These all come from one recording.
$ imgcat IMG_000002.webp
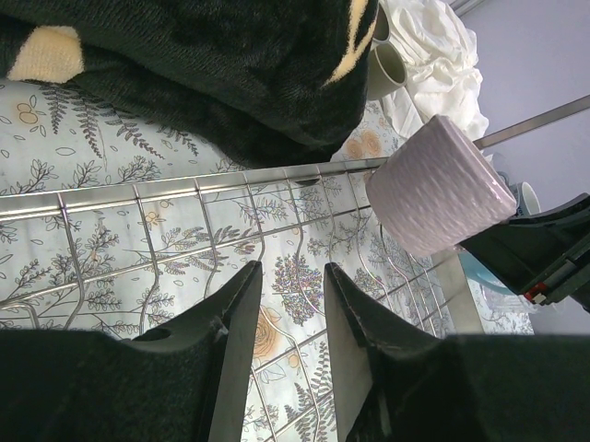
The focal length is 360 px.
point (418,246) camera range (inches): 12
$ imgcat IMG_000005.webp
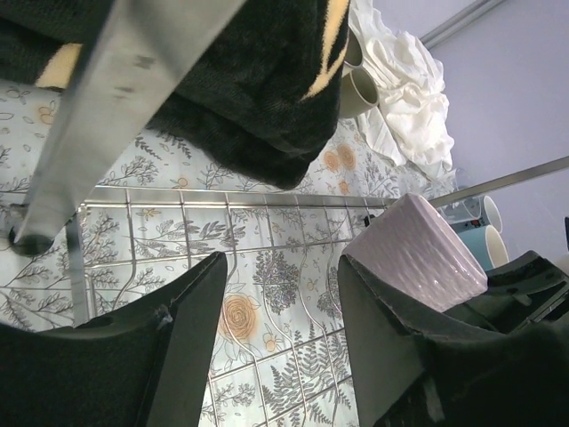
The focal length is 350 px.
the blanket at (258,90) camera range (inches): 10
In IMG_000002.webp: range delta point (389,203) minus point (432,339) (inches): 9
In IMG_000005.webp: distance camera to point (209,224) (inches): 12
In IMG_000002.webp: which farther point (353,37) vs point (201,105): point (201,105)
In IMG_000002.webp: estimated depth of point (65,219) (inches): 8
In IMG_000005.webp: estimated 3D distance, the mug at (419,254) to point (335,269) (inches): 6
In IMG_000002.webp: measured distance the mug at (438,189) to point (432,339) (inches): 9
